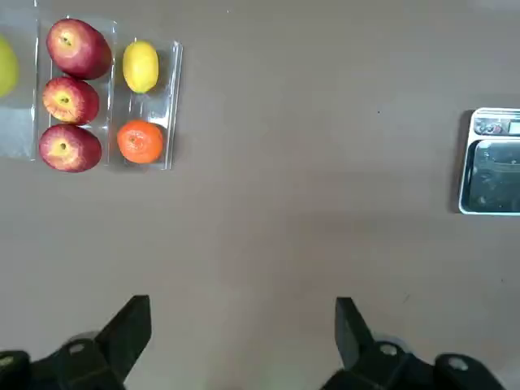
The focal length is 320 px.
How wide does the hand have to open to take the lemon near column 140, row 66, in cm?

About 6 cm.

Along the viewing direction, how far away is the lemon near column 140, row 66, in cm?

About 50 cm.

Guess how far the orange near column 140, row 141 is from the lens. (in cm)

About 52 cm.

